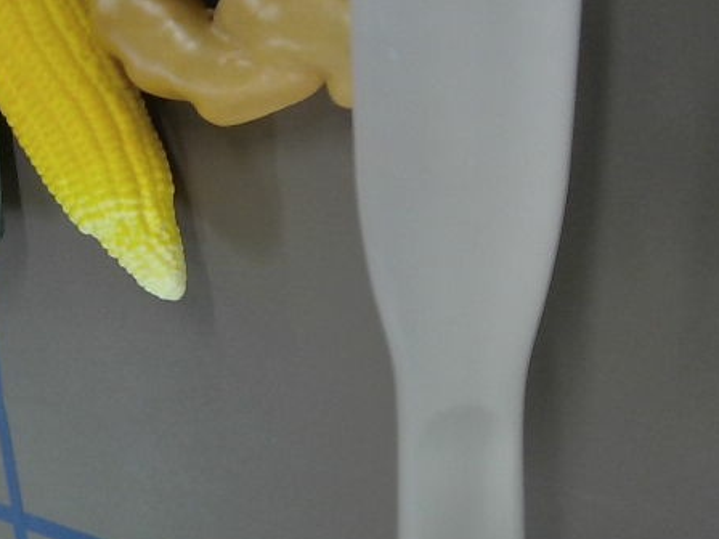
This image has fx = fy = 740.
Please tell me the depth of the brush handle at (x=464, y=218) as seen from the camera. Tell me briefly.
About 13.9 centimetres from the camera.
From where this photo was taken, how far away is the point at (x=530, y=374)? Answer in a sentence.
The depth is 22.5 centimetres.
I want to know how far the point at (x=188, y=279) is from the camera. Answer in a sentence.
The point at (x=188, y=279) sits about 29.5 centimetres away.
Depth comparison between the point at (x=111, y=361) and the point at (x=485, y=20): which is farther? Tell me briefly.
The point at (x=111, y=361).
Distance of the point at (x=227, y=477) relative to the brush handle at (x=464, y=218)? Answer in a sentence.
I get 20.6 centimetres.
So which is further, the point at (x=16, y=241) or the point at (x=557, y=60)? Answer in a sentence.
The point at (x=16, y=241) is deeper.
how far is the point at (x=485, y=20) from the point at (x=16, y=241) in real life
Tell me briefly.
Somewhere around 28.5 centimetres.
